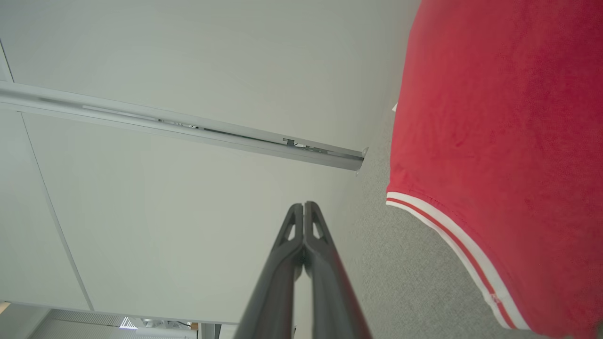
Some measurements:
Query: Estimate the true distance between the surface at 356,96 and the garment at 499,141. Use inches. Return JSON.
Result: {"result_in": 22.7}
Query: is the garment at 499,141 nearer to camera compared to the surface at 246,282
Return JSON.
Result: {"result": true}
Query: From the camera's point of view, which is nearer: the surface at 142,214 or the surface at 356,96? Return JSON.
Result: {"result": "surface at 356,96"}
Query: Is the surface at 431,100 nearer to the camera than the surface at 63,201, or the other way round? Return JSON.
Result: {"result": "surface at 431,100"}
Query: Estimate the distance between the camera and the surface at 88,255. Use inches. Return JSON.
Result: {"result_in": 37.1}
